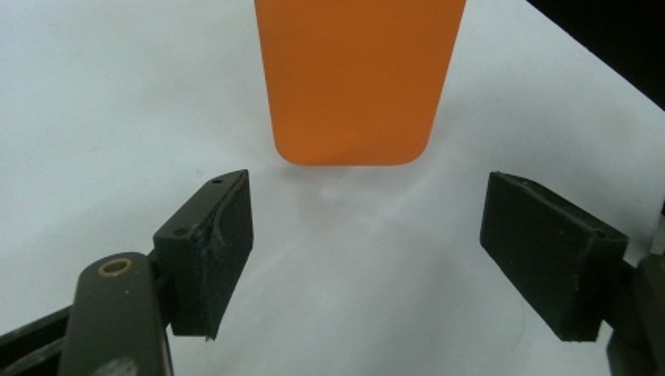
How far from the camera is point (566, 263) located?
0.074 metres

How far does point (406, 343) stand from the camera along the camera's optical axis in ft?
0.551

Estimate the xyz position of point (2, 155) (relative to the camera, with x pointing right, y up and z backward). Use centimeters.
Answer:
(-14.8, 1.5, -15.1)

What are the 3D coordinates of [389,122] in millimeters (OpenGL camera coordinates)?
(26, 30, -156)

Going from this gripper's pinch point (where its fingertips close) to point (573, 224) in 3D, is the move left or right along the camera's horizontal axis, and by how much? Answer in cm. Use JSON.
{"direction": "right", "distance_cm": 4.2}

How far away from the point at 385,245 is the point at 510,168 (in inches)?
4.88

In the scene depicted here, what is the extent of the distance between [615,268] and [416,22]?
98 mm

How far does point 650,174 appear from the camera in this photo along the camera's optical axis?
0.295 m

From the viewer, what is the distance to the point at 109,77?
184mm

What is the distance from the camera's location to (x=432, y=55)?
133 millimetres

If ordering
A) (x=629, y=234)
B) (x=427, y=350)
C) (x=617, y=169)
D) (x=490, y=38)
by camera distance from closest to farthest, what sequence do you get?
(x=427, y=350)
(x=629, y=234)
(x=617, y=169)
(x=490, y=38)

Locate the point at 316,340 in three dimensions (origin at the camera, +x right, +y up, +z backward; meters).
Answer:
(-0.008, -0.070, -0.156)

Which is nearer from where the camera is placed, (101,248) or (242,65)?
(101,248)

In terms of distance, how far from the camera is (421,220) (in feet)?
0.667

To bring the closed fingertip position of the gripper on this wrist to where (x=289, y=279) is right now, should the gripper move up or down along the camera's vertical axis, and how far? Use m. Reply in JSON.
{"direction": "down", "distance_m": 0.042}

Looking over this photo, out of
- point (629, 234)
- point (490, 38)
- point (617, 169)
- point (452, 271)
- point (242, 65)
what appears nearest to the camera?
point (452, 271)

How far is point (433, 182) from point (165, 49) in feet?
0.604

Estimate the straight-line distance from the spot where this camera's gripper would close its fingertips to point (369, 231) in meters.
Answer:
0.082

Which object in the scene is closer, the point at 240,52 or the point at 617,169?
the point at 240,52

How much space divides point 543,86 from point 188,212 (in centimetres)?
33.6

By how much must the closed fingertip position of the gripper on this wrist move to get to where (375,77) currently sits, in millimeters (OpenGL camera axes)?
(8, 47, -28)

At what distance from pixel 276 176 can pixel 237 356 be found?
0.296 feet

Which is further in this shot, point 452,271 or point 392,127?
point 452,271

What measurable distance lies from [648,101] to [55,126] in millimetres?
503

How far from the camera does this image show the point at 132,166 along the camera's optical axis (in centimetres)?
16.7

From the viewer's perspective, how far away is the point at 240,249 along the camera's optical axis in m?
0.092

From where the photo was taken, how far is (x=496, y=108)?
0.271 meters
